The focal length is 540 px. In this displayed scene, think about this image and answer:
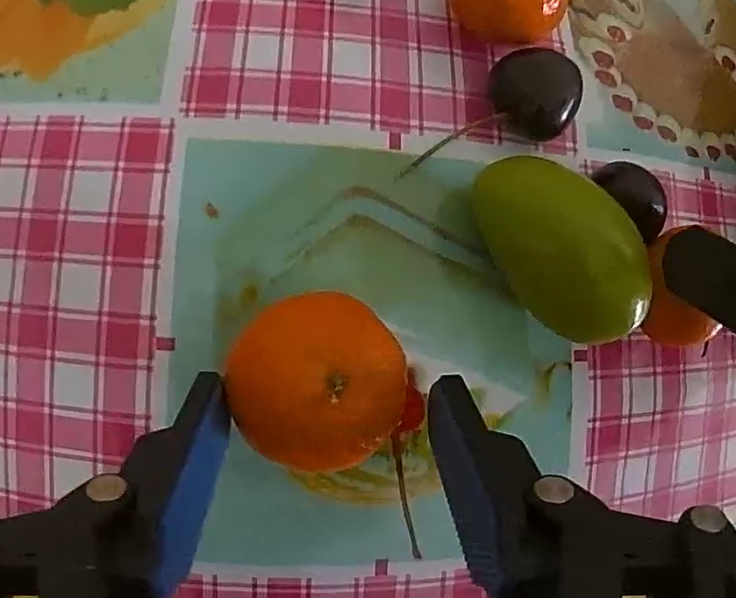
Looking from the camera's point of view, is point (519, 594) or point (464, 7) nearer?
point (519, 594)

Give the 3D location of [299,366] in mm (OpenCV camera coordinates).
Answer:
(-13, 13, 105)

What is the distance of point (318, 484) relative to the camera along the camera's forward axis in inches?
5.28

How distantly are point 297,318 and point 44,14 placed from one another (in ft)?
0.416

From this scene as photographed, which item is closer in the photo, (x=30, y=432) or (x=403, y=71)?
(x=30, y=432)

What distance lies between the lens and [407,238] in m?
0.144

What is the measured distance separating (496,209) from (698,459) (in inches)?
4.73

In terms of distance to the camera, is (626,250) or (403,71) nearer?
(626,250)

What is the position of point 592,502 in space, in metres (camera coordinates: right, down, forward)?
(0.037, 0.034, 0.079)

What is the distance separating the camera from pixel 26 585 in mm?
62

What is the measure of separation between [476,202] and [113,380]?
10.4 cm

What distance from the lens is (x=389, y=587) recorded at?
0.134 meters

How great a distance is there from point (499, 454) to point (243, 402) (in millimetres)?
52

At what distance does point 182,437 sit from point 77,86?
106 mm

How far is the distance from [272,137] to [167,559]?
108 millimetres

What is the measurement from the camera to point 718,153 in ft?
0.564

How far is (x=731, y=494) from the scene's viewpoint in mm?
161

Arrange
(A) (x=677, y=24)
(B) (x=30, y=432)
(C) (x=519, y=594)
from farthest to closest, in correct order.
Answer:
(A) (x=677, y=24) → (B) (x=30, y=432) → (C) (x=519, y=594)

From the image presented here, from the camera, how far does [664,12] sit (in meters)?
0.173

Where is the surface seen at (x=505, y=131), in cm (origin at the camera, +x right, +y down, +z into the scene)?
(4.2, -5.0, 15.3)

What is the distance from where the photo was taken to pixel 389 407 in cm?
11.1

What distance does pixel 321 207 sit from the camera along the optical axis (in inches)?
5.53

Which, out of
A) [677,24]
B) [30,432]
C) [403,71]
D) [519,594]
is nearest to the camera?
[519,594]
